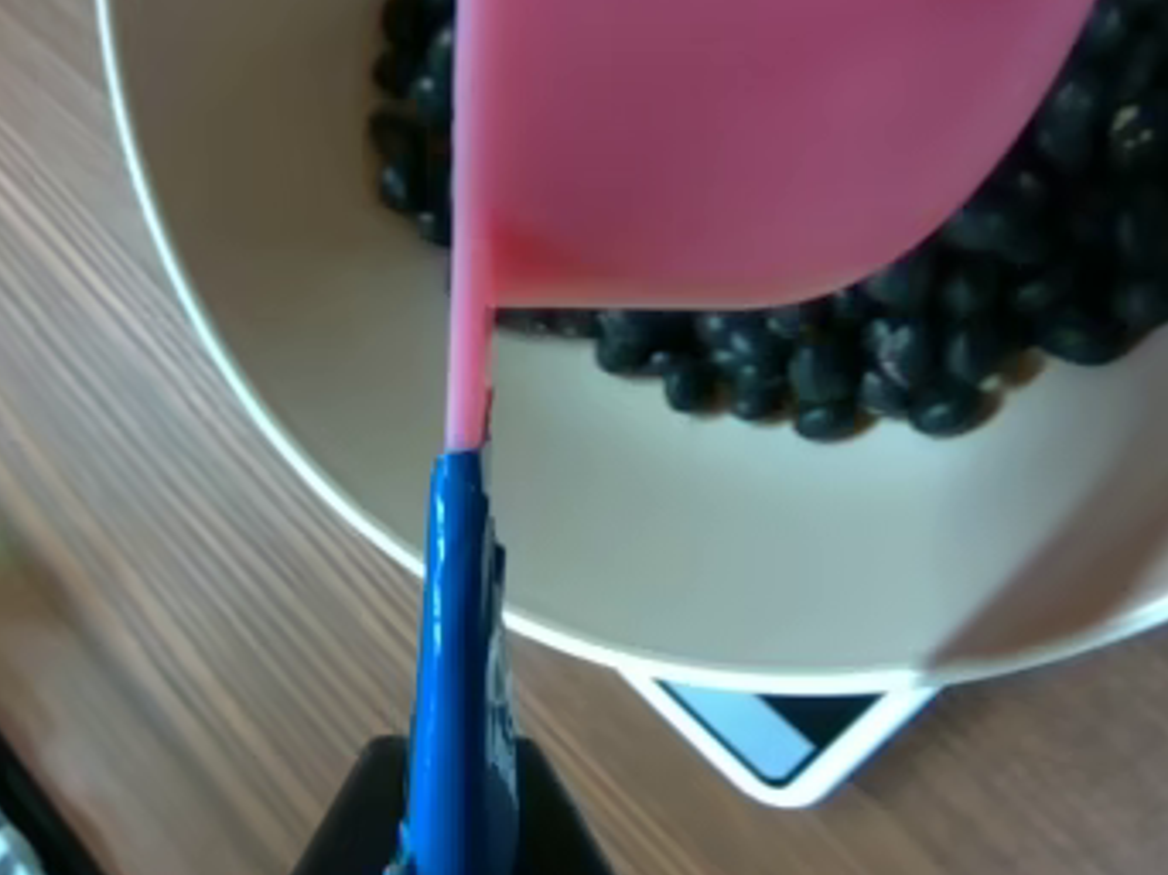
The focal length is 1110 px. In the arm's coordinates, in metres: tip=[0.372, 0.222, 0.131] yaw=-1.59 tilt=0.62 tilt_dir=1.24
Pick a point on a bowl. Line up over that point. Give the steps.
Bowl: at (749, 558)
Spot straight below the gripper: (681, 597)
Offset right in the picture ≈ 0.004 m
Offset up in the picture ≈ 0.002 m
Picture right, in the arm's axes = (cos(yaw), sin(yaw)) = (cos(-1.59), sin(-1.59)) = (-0.019, -1.000)
Picture up, in the arm's axes = (-sin(yaw), cos(yaw)) = (1.000, -0.019)
Move = offset right × picture right + offset up × picture up = 0.004 × (-0.019, -1.000) + 0.002 × (1.000, -0.019) = (0.002, -0.004) m
Target = tip + move = (0.372, 0.222) + (0.002, -0.004) = (0.374, 0.218) m
Length of the move = √(0.002² + (-0.004)²) = 0.004 m
Lined up before moving (within 0.02 m)? 0.004 < 0.02, so yes
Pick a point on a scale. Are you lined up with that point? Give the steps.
Scale: at (787, 743)
Spot straight below the gripper: (681, 597)
Offset right in the picture ≈ -0.008 m (measured in the arm's xy plane; from this camera angle, the point appears right of the landing spot)
Offset up in the picture ≈ -0.062 m
Picture right, in the arm's axes = (cos(yaw), sin(yaw)) = (cos(-1.59), sin(-1.59)) = (-0.019, -1.000)
Picture up, in the arm's axes = (-sin(yaw), cos(yaw)) = (1.000, -0.019)
Move = offset right × picture right + offset up × picture up = -0.008 × (-0.019, -1.000) + (-0.062) × (1.000, -0.019) = (-0.062, 0.009) m
Target = tip + move = (0.372, 0.222) + (-0.062, 0.009) = (0.310, 0.231) m
Length of the move = √((-0.062)² + 0.009²) = 0.063 m
Lined up (within 0.02 m)? 0.063 ≥ 0.02, so no
